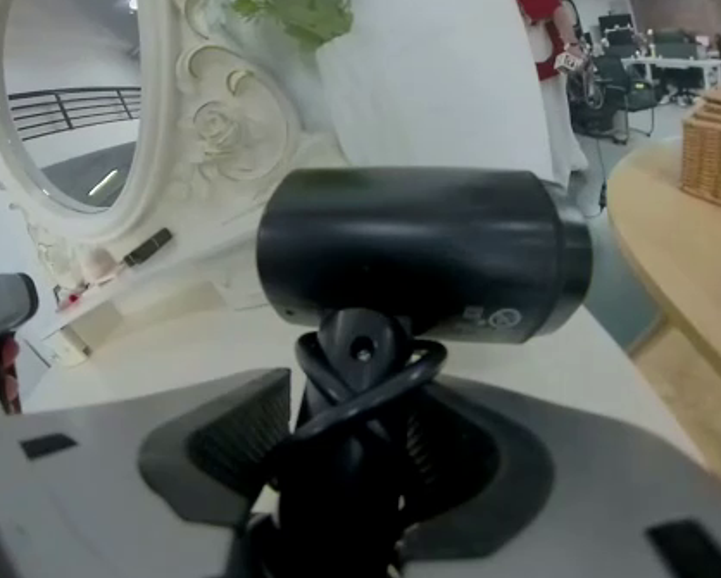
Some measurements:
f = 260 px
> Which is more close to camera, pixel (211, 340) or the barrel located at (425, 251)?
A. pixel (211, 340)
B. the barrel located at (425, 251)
B.
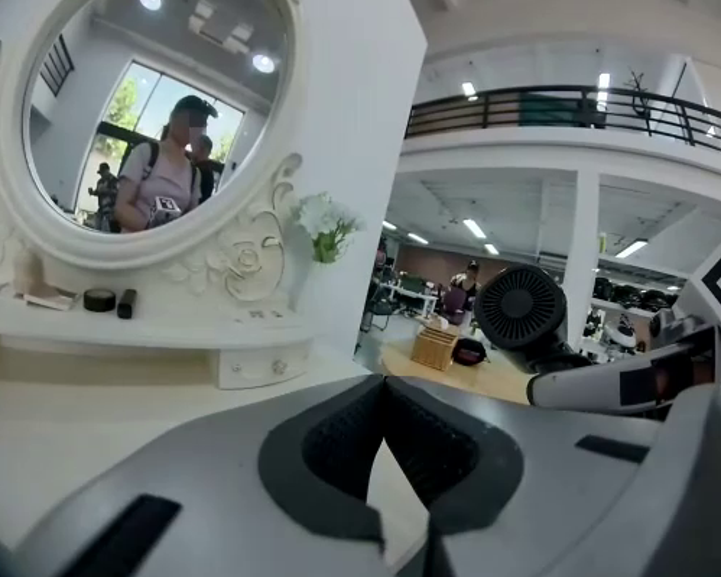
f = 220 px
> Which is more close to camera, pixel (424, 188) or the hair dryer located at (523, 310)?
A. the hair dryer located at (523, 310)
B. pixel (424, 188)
A.
